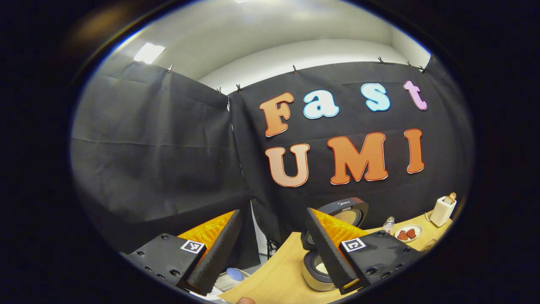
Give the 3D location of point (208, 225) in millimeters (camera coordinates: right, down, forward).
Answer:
(-59, 79, 102)

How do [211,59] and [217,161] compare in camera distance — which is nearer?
[217,161]

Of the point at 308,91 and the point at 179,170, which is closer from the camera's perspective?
the point at 179,170

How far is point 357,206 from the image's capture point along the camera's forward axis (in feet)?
0.961

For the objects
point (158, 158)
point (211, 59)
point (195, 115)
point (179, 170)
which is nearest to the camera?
point (158, 158)

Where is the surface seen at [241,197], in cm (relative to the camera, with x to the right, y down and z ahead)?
(-21.4, 38.0, 93.3)

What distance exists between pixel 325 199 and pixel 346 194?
0.138m

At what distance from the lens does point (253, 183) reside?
103.0cm

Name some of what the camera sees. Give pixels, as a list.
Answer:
- round grey rice cooker (320,270)
- pale wood worktop (278,274)

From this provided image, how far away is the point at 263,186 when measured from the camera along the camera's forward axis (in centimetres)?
102.5

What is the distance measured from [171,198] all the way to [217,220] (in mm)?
593

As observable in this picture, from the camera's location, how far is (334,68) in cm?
72.9

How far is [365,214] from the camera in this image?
313 millimetres

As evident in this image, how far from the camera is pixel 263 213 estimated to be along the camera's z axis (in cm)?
101.3

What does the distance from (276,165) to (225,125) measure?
554mm

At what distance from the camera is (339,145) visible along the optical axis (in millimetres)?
713

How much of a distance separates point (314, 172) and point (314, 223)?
2.366ft

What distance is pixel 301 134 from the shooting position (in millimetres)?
847
